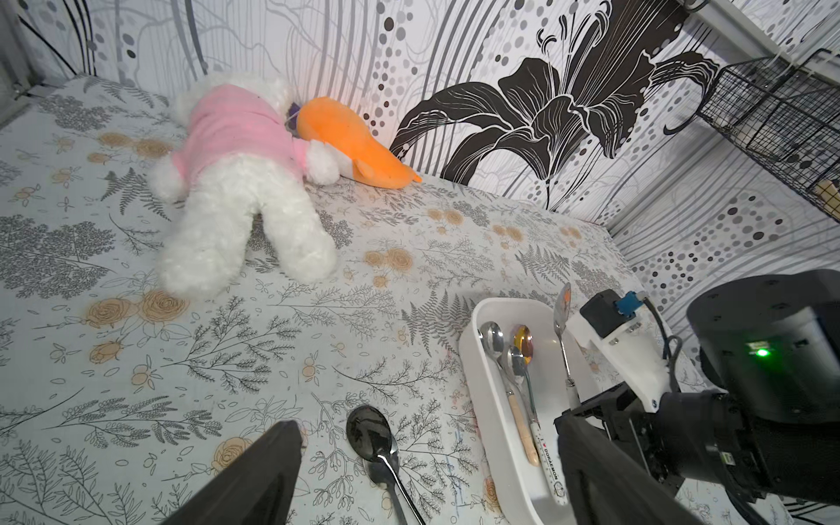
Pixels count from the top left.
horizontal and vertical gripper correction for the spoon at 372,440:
5.3 centimetres left / 19.0 centimetres down
